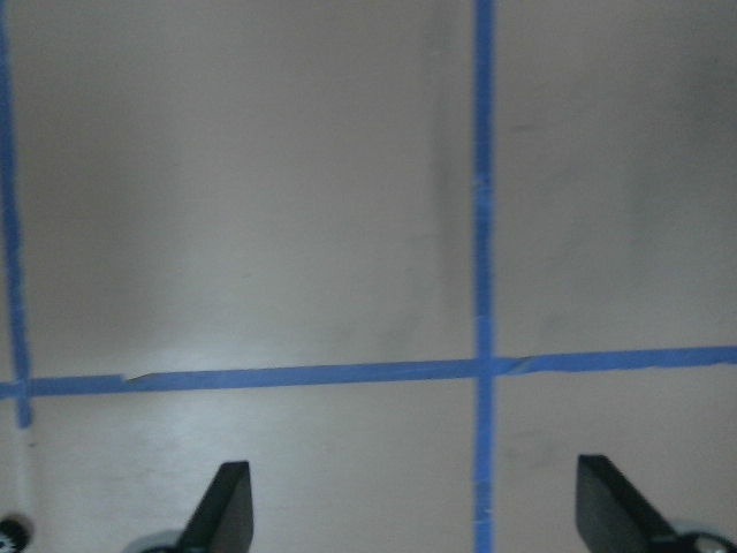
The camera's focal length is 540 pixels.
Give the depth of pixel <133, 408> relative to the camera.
0.286m
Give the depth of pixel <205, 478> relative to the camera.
0.290m
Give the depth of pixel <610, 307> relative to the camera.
0.277m
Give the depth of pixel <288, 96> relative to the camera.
0.269m
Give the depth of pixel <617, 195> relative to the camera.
0.271m
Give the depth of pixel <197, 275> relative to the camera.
0.279m
